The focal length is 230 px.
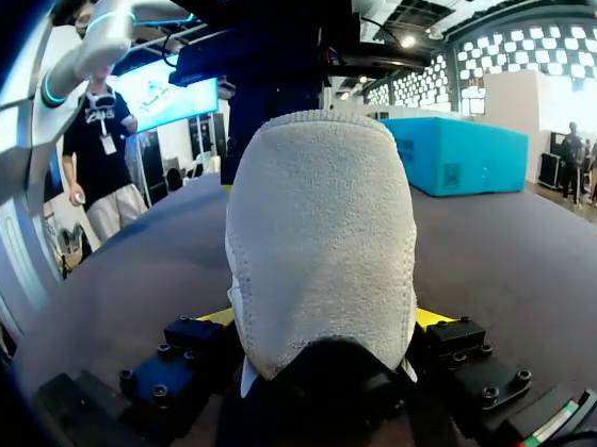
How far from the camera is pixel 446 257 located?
0.600 ft

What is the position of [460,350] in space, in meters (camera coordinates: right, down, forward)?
(0.057, 0.047, 0.056)

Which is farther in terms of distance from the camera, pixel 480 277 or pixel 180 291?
pixel 180 291

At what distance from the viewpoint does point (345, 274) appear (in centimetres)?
5.9

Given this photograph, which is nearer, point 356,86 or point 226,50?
point 226,50

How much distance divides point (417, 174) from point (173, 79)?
0.418 metres

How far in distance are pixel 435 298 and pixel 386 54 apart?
163 millimetres

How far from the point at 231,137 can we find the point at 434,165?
34.9 centimetres

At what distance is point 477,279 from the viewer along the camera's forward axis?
144 mm

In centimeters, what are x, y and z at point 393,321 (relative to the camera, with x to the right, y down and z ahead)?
(3.0, 3.2, 6.2)

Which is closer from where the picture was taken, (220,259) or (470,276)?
(470,276)

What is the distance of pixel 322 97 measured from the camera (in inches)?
3.51

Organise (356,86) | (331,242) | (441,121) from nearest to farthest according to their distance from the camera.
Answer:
(331,242), (441,121), (356,86)

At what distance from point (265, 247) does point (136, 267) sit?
27.1 cm

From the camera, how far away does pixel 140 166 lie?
1826mm

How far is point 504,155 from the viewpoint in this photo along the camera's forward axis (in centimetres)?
29.4

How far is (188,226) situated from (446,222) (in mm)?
391

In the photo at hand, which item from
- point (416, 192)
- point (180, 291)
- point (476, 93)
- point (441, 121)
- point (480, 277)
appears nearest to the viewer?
point (480, 277)

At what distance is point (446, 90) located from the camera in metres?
4.300

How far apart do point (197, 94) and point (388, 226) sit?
2.039 metres

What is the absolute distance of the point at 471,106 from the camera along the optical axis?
12.386ft

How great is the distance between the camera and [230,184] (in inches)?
3.99

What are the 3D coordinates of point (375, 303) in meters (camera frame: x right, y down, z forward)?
(0.022, 0.023, 0.059)
